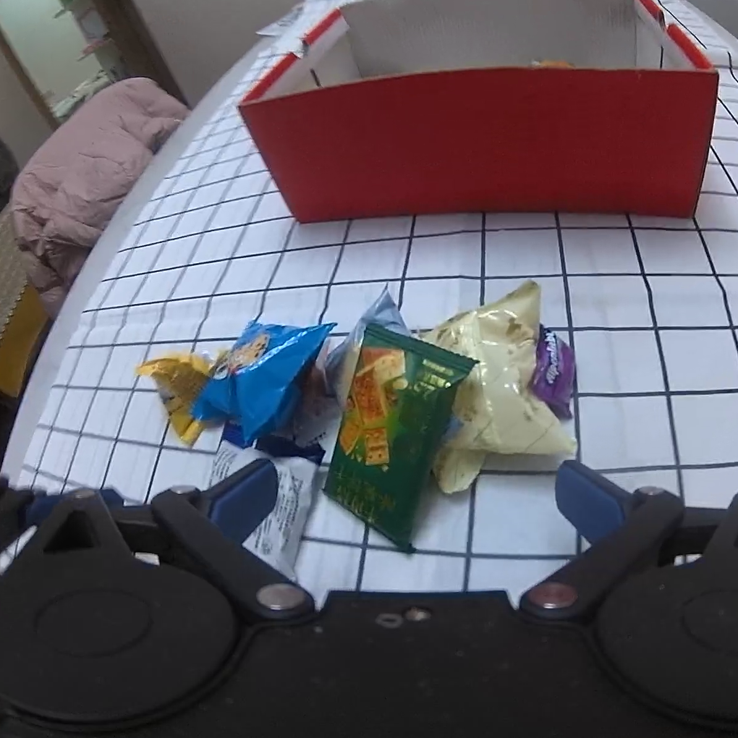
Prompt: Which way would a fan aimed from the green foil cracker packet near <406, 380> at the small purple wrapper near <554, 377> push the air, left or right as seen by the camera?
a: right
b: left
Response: a

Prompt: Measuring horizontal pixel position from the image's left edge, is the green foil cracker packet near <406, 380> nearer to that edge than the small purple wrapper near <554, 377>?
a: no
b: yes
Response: b

